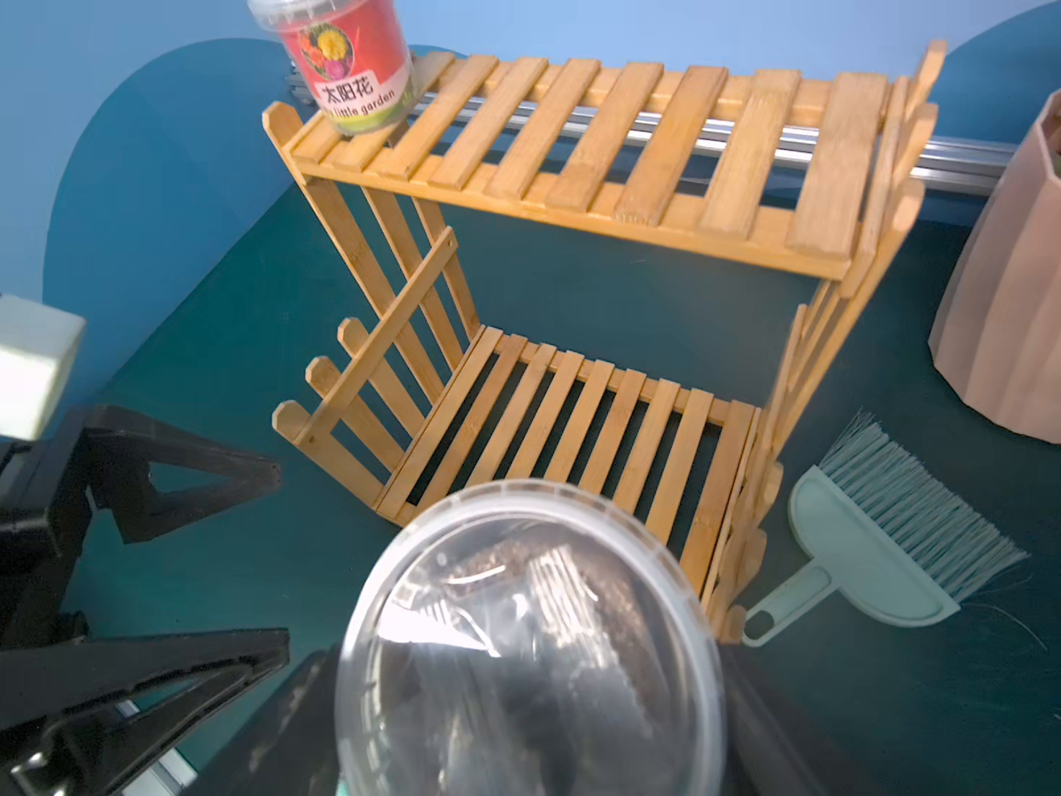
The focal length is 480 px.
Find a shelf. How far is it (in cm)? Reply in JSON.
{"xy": [601, 151], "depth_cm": 21.9}
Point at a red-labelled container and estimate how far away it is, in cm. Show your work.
Position in the image: (351, 67)
Opposite edges: (298, 70), (402, 34)
Span in the image = sqrt((402 - 298)^2 + (70 - 34)^2) = 110 px
Real span ≈ 5.6 cm
Depth = focal length * real span / span in the image = 480 * 5.6 / 110 = 24.4 cm
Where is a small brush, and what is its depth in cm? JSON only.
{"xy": [894, 538], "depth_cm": 37.0}
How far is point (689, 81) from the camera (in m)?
0.233
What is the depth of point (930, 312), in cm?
45.5
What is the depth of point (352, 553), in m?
0.447
